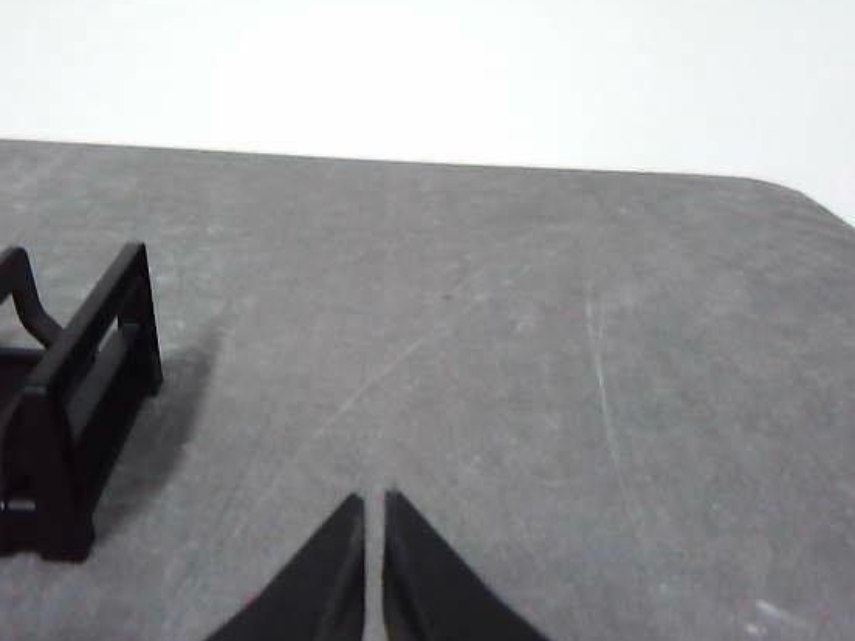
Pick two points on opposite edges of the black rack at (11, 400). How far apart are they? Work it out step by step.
Real size ≈ 13.1 cm
Endpoints: (11, 551), (13, 248)
Size in pixels = √((13 - 11)² + (551 - 248)²) = 303 px
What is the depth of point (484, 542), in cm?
28.2
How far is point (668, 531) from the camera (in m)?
0.293
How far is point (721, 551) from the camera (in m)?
0.285
